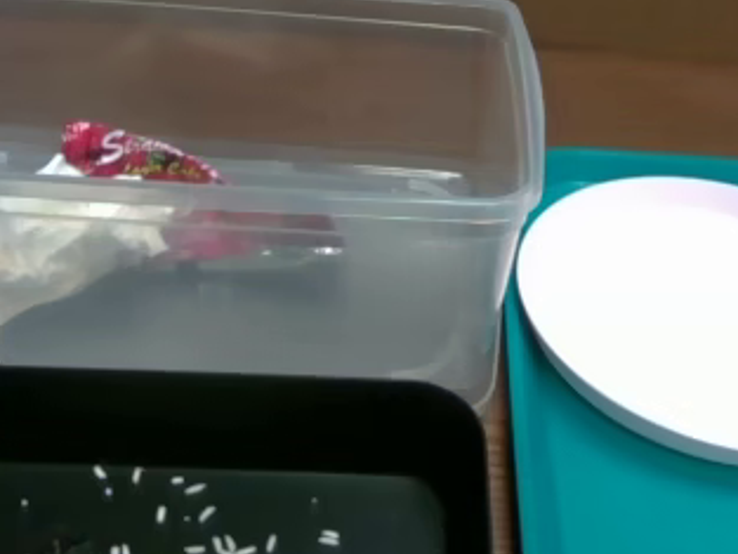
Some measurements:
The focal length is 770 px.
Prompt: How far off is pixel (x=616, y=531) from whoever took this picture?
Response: 25.7 centimetres.

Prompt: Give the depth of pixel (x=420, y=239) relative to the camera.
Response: 24.5 centimetres.

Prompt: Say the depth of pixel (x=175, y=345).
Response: 29.0 centimetres.

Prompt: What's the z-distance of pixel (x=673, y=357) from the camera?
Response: 31.6 centimetres.

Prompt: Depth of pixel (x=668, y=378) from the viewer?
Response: 30.6 centimetres.

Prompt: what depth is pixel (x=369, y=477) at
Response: 27.5 centimetres.

